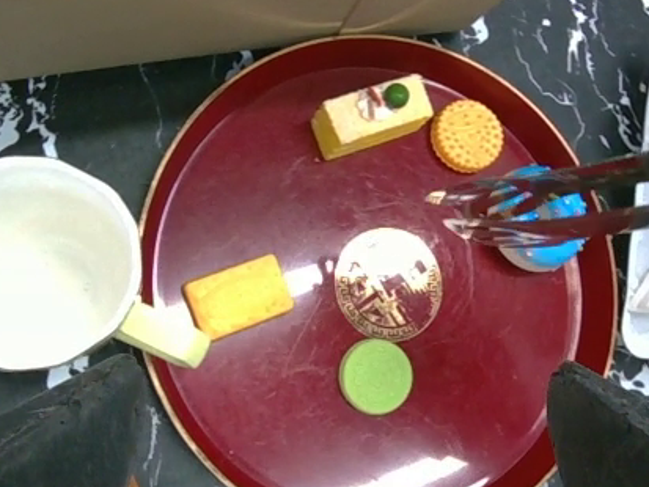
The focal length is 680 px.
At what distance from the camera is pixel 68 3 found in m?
0.306

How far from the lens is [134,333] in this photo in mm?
281

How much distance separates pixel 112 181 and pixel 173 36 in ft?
0.283

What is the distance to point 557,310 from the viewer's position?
1.462 ft

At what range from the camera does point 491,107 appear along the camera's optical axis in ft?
1.485

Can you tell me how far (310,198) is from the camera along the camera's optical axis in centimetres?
41.4

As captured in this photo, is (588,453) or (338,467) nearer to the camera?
(588,453)

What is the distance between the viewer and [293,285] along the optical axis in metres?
0.402

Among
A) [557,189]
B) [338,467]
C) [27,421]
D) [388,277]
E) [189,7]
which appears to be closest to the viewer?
[27,421]

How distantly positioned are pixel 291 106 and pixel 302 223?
0.073 metres

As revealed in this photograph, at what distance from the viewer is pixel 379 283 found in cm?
41.6

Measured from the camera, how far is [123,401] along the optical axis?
13.5 cm

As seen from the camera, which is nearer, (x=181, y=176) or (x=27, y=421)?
(x=27, y=421)

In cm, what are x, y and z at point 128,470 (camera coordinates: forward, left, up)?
(14.0, 4.1, -4.7)

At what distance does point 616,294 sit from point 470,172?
125mm

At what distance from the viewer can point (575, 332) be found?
444mm

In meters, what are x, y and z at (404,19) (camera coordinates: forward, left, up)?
(0.417, -0.049, 0.134)

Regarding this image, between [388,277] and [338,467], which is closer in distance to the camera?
[338,467]

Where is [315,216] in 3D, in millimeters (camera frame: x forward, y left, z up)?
(413, 5, 16)

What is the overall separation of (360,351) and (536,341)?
0.124 meters

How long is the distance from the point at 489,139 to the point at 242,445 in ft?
0.807

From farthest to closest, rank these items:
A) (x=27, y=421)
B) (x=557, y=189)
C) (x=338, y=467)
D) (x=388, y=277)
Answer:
(x=388, y=277), (x=338, y=467), (x=557, y=189), (x=27, y=421)

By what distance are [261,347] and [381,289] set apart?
82 millimetres
